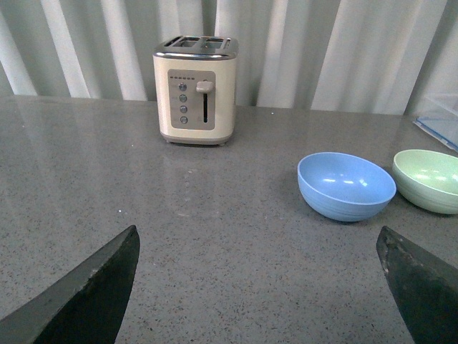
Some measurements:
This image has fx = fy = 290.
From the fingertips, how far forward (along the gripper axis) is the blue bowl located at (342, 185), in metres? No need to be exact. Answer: 0.31
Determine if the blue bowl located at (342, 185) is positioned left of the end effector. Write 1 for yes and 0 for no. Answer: 0
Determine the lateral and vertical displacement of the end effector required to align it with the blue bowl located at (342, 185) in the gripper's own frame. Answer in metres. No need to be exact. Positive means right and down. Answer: 0.17, 0.17
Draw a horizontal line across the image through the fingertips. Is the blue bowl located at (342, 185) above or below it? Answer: above
